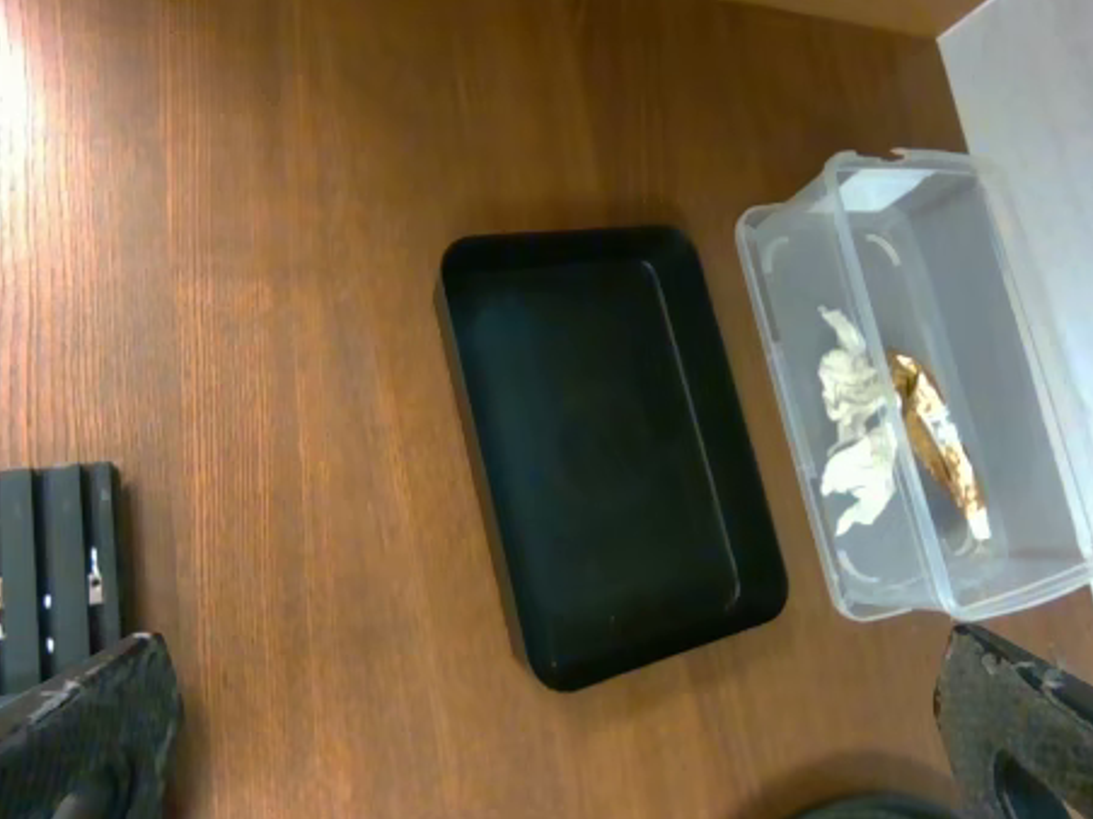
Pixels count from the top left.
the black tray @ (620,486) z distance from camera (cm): 51
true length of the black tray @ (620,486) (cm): 28
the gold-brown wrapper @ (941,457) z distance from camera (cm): 60
